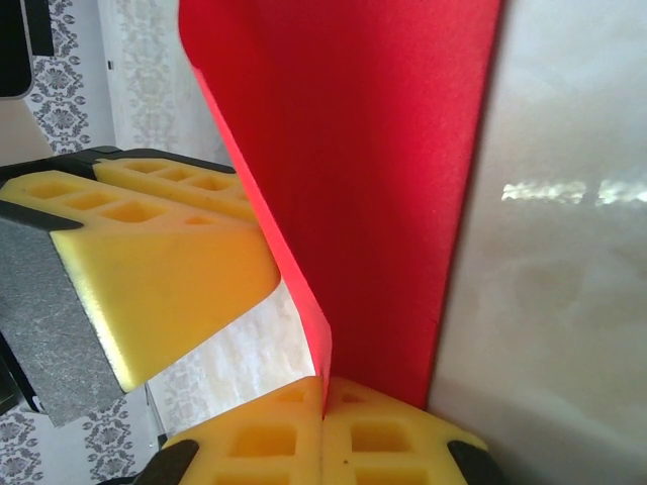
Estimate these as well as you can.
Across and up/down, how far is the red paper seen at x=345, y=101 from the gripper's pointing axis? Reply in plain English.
It's 0.3 centimetres to the right and 6.5 centimetres up.
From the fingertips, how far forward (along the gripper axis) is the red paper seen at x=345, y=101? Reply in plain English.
1.0 centimetres in the pointing direction.
